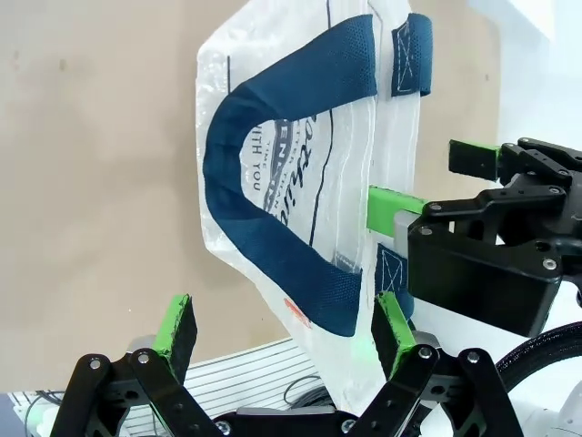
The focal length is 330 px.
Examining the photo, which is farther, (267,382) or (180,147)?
(267,382)

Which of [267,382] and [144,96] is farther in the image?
[267,382]

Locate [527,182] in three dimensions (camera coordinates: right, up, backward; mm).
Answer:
(112, 25, -131)

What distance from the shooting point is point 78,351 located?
1.098 ft

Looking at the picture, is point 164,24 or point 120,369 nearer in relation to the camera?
point 120,369

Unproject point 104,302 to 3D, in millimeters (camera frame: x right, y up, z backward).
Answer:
(-232, -82, -341)

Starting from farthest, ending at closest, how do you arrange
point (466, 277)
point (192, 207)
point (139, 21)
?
point (192, 207)
point (139, 21)
point (466, 277)

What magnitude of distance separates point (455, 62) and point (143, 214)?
62.7 centimetres

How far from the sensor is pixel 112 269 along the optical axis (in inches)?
13.29

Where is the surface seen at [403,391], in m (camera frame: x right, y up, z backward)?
(0.029, -0.043, -0.080)

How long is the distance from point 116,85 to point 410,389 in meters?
0.36

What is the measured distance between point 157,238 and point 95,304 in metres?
0.11

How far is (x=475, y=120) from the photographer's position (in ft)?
2.09

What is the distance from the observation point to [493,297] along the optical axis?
0.10 metres

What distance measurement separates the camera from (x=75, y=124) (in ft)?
0.90

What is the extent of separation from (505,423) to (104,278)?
38.9 cm

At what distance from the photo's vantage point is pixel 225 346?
1.488ft

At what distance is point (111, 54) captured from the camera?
0.27 meters

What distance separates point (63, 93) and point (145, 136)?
0.349ft

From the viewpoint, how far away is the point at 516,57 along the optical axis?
60.6 centimetres

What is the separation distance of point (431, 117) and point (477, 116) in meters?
0.20

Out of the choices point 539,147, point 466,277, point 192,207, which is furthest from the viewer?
point 192,207

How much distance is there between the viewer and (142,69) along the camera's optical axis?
0.29 meters
